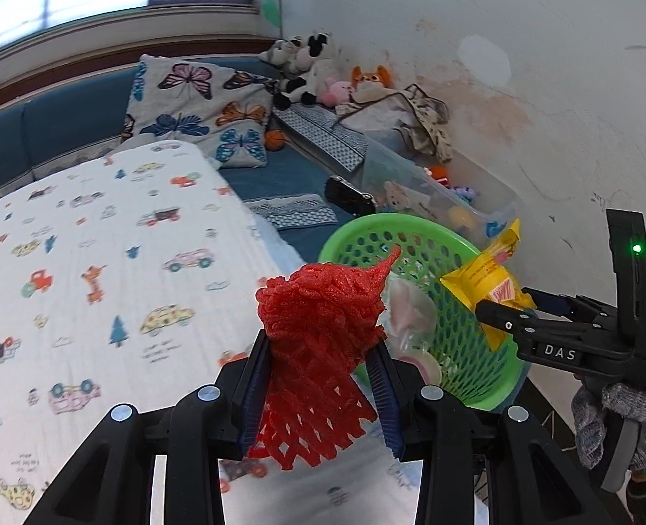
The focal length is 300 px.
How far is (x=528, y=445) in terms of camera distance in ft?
0.17

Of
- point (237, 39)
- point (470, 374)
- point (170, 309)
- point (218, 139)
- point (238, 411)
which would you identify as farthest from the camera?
point (237, 39)

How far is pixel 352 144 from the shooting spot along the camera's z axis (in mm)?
946

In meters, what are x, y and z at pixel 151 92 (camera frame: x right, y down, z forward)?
(-0.611, -0.612, 0.816)

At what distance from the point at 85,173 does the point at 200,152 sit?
0.676 ft

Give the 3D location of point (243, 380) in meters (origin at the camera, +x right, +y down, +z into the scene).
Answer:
(-0.024, 0.036, 0.084)

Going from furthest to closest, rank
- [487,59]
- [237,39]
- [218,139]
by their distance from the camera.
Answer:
[237,39] → [218,139] → [487,59]

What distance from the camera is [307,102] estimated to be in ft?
3.57

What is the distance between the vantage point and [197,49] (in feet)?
3.57

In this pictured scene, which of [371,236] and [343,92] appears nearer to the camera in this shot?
[371,236]

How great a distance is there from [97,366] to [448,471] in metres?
0.25

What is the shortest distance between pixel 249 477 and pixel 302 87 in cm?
125.8

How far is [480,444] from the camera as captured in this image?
6.1 cm

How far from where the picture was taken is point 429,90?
863mm

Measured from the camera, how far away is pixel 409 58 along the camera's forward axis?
2.829 ft

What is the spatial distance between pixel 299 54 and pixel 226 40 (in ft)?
1.53

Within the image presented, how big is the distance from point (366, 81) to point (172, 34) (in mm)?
1277

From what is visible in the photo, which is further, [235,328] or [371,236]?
[371,236]

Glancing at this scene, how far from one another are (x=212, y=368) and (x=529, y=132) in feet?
3.06

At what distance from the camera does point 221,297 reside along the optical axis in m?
0.26

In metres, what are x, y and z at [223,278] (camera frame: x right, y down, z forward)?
(-0.095, 0.015, 0.276)

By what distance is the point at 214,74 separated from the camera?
929 millimetres
